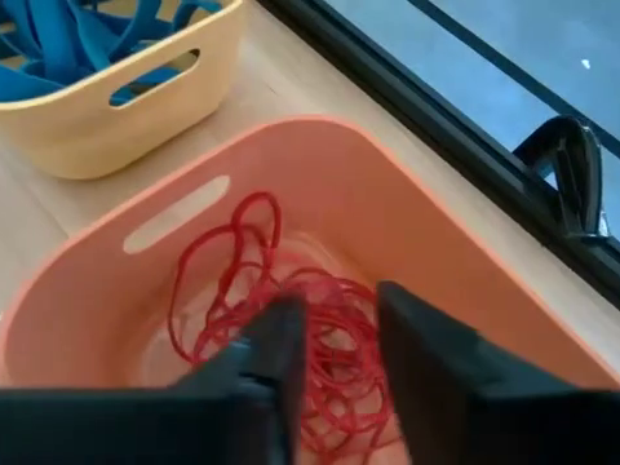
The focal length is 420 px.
From the orange basket seen at column 314, row 181 to the point at column 519, row 21 it is 191.3 cm.
The image puts the orange basket seen at column 314, row 181 at a depth of 18.8 cm.
The distance from the camera to the point at column 222, row 120 is 25.1 cm.
The point at column 147, row 305 and the point at column 49, row 78 are 13.0 cm apart.
